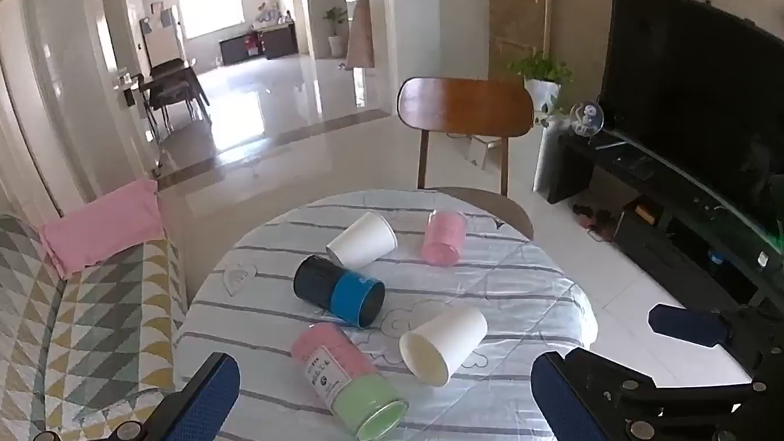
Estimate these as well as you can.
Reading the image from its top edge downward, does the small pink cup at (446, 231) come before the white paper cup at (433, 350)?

yes

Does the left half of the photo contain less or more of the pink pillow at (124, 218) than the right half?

more

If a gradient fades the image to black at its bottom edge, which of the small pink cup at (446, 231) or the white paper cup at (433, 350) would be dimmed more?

the white paper cup

